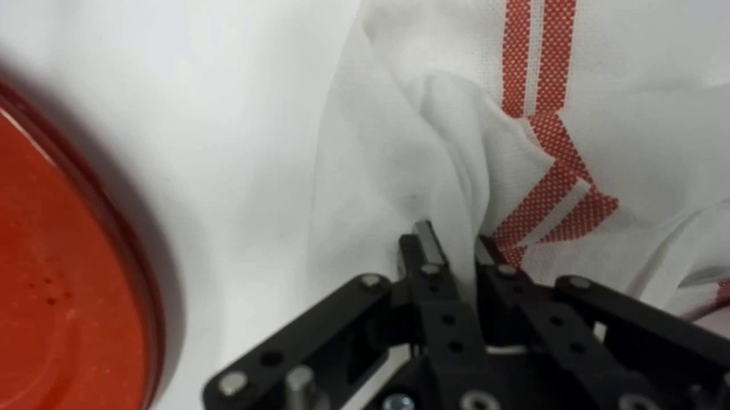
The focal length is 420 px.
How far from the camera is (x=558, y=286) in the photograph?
0.124m

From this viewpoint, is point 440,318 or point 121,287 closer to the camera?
point 440,318

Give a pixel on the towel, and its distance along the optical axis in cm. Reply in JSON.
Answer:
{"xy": [513, 160], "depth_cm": 16.9}

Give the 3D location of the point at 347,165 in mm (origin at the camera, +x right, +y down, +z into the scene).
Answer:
(-7, -16, 169)

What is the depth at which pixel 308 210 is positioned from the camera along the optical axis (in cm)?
18.8

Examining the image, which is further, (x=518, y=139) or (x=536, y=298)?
(x=518, y=139)

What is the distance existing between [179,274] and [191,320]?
28mm

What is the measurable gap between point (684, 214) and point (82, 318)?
26.3cm

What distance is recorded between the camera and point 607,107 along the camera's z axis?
0.165 meters

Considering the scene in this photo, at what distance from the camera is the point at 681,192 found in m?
0.171

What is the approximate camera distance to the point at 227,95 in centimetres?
16.8

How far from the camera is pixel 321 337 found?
0.096 m

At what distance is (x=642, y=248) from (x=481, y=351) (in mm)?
137

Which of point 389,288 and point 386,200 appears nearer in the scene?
point 389,288

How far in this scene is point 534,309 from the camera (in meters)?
0.103

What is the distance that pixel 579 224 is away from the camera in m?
0.180

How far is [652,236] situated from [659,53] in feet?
0.249

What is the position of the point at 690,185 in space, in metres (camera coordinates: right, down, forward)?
(0.132, -0.008, 0.170)
